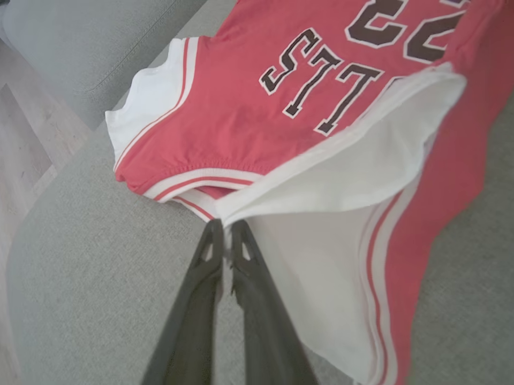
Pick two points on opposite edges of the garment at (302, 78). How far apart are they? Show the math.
True size ≈ 32.8 cm
Endpoints: (108, 126), (479, 36)
Size in pixels = √((479 − 108)² + (126 − 36)²) = 382 px
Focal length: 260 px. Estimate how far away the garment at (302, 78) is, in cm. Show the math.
Distance from the camera = focal length × true size / size in pixels = 260 × 32.8 / 382 = 22.3 cm
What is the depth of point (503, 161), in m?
0.142
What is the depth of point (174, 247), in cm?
20.8
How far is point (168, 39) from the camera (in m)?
0.470
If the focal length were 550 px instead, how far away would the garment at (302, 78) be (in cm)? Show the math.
Distance from the camera = focal length × true size / size in pixels = 550 × 32.8 / 382 = 47.2 cm
